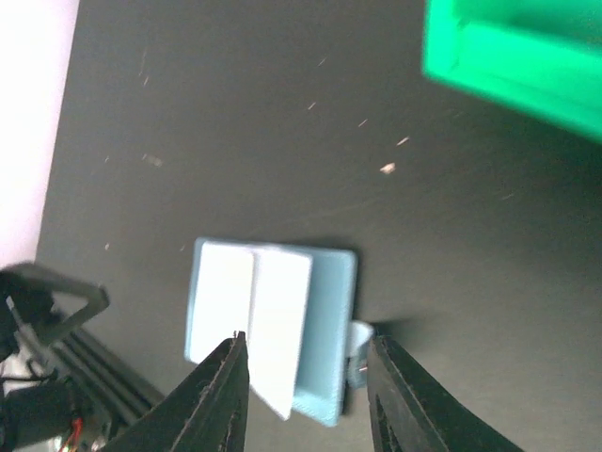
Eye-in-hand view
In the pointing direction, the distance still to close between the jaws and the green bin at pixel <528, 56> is 0.088 m.
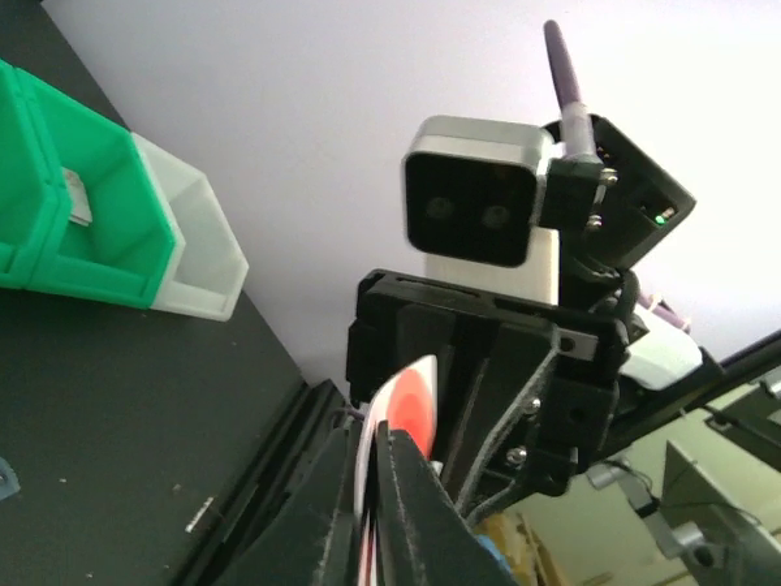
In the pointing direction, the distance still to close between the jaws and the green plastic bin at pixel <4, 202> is 0.273 m.
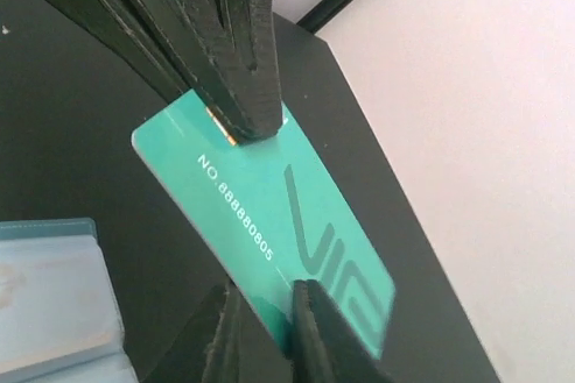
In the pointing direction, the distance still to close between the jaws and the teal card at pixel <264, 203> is 0.017 m.
